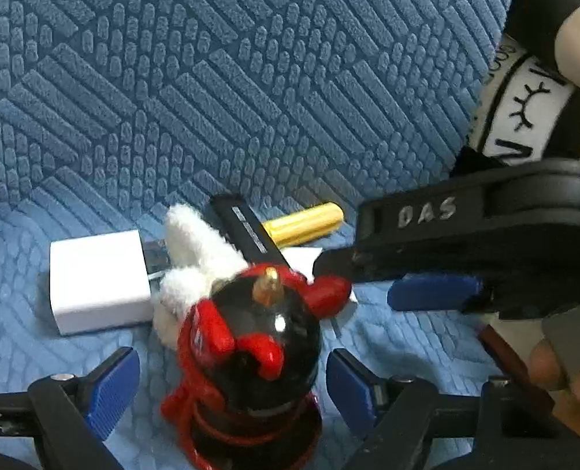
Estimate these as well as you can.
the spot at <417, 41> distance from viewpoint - 261 millimeters.
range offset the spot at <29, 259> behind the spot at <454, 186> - 105 millimeters.
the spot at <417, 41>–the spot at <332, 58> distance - 62 millimeters.
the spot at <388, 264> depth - 150 millimeters.
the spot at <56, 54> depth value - 201 millimeters.
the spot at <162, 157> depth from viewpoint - 265 millimeters.
